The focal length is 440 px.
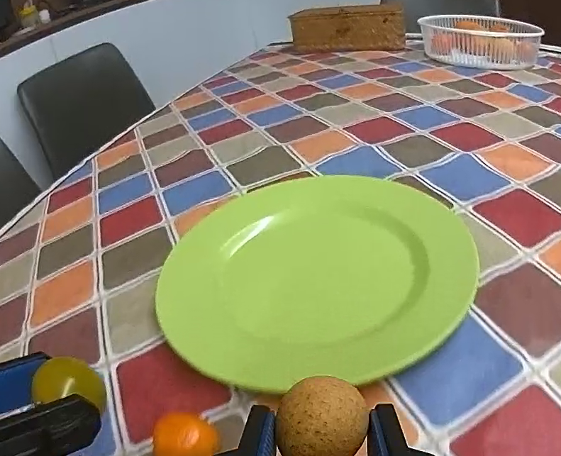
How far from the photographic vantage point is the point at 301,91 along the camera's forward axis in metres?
0.70

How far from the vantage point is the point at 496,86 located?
617 millimetres

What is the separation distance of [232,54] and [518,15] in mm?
1479

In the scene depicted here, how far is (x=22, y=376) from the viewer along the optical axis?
0.446ft

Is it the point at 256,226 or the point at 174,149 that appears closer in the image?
the point at 256,226

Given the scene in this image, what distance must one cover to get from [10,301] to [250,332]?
0.863 feet

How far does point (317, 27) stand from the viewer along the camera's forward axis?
0.93 metres

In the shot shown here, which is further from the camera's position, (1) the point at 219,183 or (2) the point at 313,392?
(1) the point at 219,183

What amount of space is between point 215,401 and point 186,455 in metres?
0.05

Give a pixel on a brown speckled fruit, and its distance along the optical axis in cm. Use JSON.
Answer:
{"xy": [323, 425], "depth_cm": 10.2}

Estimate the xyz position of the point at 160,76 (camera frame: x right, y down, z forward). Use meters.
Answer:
(-0.429, -0.550, 1.461)

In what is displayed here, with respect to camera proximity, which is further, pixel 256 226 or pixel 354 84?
pixel 354 84

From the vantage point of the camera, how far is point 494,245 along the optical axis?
302mm

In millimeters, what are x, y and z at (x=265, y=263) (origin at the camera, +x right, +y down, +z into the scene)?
(-11, 26, 322)

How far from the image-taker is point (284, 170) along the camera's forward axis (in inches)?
17.93

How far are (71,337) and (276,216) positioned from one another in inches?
7.54

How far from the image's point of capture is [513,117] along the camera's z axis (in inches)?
19.93

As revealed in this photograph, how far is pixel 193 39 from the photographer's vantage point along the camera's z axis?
1.60 m
